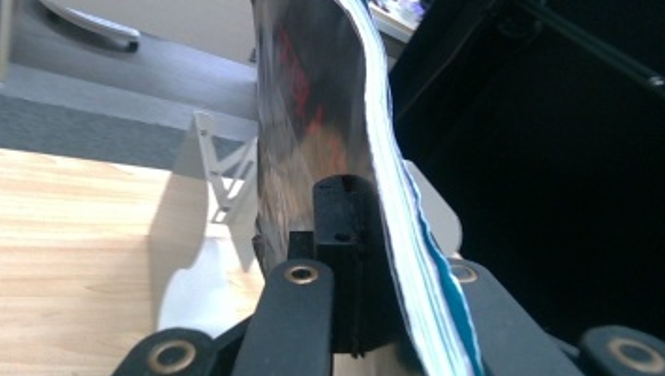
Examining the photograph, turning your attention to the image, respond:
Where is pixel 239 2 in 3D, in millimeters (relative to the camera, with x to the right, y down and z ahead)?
(-338, -671, 1450)

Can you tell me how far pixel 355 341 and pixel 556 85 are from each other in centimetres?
163.0

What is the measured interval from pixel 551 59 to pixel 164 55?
1746 mm

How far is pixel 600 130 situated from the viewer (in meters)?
1.312

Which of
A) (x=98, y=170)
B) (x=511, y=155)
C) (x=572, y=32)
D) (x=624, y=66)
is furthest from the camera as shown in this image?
(x=511, y=155)

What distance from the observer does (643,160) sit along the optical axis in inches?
47.42

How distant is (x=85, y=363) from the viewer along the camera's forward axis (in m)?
0.321

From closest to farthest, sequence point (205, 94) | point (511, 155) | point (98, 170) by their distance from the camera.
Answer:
1. point (98, 170)
2. point (511, 155)
3. point (205, 94)

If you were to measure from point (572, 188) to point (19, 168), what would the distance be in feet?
4.751

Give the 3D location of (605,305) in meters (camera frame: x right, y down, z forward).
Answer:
(0.786, 0.339, 1.209)

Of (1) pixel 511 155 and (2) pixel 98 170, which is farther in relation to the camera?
(1) pixel 511 155

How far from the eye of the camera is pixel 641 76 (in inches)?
45.81

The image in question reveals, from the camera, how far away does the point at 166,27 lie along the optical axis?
1.423 metres

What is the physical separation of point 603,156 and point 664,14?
0.413 meters

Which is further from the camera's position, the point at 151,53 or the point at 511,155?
the point at 151,53

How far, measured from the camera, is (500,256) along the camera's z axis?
1511 millimetres

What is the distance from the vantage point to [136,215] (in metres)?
0.457

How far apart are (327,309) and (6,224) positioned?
43.2 centimetres

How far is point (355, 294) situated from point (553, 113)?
1.594 m

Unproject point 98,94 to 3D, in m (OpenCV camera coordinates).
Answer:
(-0.924, -0.367, 1.549)

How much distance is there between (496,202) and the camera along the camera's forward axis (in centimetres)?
156.8

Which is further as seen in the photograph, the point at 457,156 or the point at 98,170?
the point at 457,156

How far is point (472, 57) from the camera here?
64.10 inches
